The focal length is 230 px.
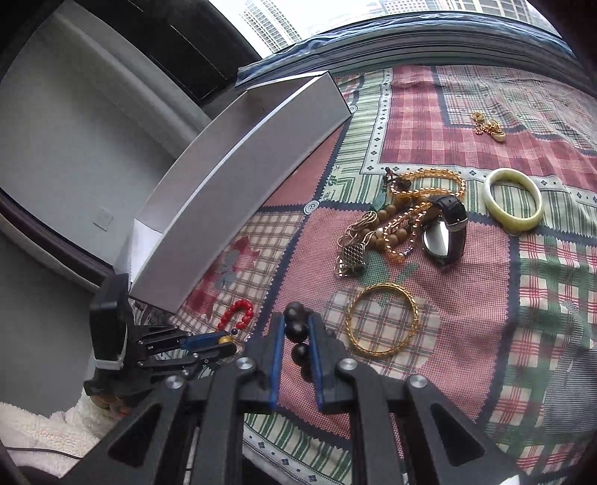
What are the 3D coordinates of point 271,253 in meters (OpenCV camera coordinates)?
(-0.031, -0.006, 0.298)

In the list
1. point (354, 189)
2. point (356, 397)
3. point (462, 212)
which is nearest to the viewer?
point (356, 397)

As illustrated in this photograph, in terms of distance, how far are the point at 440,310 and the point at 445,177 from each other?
0.504 ft

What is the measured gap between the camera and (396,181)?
232 mm

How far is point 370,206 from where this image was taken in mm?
248

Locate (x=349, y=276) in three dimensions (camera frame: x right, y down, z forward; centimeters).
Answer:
(5.4, 1.8, 22.6)

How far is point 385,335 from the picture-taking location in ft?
0.591

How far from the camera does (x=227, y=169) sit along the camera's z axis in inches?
11.58

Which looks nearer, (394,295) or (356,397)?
(356,397)

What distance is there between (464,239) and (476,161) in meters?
0.141

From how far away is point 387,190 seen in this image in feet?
0.795

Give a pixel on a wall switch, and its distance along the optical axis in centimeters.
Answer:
(103, 218), 82.5 centimeters

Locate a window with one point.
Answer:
(335,14)

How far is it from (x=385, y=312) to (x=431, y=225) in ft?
0.306

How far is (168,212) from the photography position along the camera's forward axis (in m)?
0.549

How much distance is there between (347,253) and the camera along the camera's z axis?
22.5 centimetres

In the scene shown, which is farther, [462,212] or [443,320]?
[443,320]

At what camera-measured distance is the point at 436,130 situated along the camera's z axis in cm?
24.3

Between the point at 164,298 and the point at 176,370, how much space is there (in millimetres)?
197

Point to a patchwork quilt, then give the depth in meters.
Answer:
(485, 305), 0.139 meters
